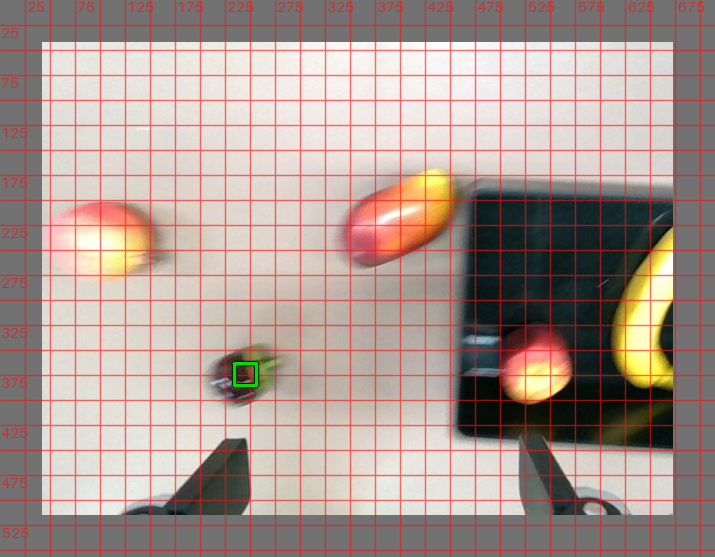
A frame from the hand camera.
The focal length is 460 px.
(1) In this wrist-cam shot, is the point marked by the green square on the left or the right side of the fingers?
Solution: Left for the point marked by the green square.
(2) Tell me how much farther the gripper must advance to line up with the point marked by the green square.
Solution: Estimated 0.33 meters.
